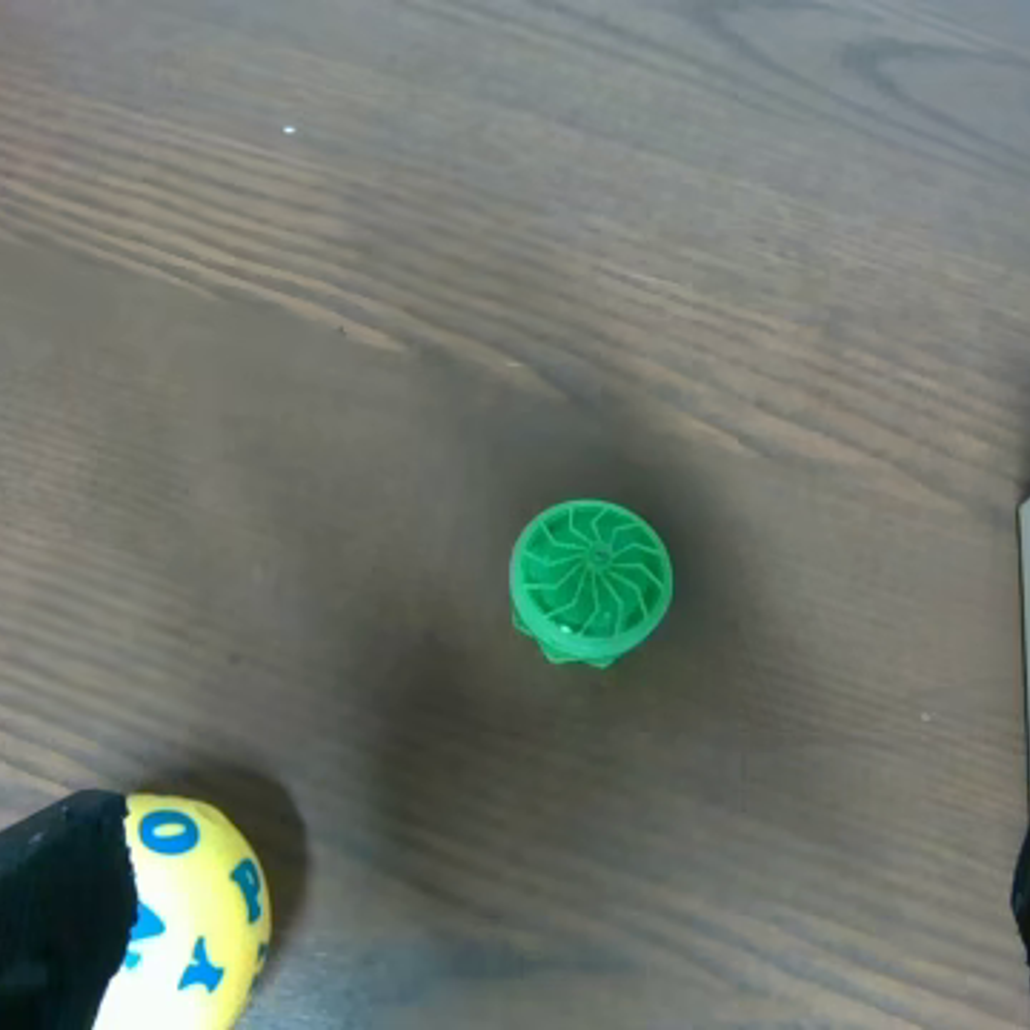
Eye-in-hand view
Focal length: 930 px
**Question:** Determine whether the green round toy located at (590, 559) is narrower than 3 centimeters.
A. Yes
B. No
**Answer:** B.

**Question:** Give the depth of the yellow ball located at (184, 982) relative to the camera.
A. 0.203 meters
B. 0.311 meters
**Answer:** A.

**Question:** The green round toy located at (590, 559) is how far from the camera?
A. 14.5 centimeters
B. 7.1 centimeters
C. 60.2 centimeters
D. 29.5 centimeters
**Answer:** D.

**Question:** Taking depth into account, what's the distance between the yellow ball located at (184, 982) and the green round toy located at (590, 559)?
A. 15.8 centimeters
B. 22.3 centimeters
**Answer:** A.

